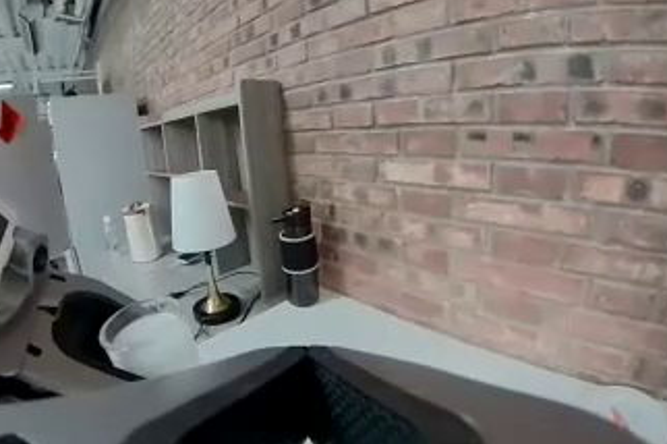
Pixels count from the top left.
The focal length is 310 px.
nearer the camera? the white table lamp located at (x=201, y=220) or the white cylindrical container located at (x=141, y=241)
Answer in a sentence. Of the white table lamp located at (x=201, y=220) and the white cylindrical container located at (x=141, y=241), the one in front from the camera's view is the white table lamp.
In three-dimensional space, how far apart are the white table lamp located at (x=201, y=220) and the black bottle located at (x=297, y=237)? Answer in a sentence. The black bottle located at (x=297, y=237) lies at a distance from the white table lamp located at (x=201, y=220) of about 228mm.
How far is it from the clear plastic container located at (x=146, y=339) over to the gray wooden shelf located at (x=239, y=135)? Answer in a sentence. The distance separating the clear plastic container located at (x=146, y=339) and the gray wooden shelf located at (x=239, y=135) is roughly 901mm.
